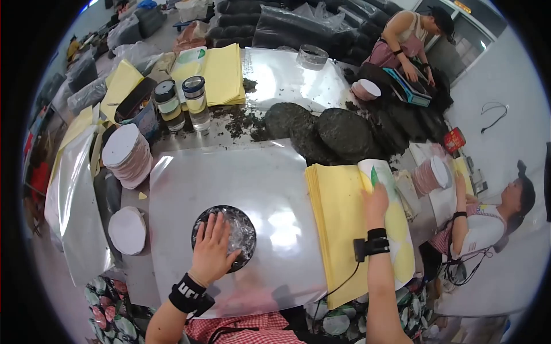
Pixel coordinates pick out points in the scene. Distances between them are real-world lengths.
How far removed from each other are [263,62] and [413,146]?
3.031 ft

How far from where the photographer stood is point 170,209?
0.409 metres

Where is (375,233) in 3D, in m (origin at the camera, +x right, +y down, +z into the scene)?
(0.243, 0.148, 0.452)

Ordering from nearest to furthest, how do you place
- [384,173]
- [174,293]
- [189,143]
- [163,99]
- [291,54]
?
[174,293], [163,99], [189,143], [384,173], [291,54]

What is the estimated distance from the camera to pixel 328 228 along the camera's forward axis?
1.627 ft

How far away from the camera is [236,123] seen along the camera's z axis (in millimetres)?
583

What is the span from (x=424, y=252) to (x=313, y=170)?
1.584 m

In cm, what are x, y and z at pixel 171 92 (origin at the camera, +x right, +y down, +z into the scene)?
(-35.0, -26.4, 37.5)

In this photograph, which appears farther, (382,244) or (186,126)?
(186,126)

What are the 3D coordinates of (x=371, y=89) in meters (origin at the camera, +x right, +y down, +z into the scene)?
(0.427, -0.494, 0.765)

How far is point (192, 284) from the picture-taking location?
0.940ft

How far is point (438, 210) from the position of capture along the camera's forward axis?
0.704 metres

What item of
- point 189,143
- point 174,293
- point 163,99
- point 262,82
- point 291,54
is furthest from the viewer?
point 291,54

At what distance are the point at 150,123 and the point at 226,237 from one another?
0.480 metres

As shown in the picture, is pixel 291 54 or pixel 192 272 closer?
pixel 192 272

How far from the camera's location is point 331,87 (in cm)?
78.6

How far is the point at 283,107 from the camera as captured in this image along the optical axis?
641mm

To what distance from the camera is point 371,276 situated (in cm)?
39.3

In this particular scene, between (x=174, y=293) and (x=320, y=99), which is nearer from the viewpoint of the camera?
(x=174, y=293)

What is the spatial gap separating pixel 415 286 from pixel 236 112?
1.637 meters

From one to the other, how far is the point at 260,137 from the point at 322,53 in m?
0.790

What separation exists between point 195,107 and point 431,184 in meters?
0.927

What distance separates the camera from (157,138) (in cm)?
49.8
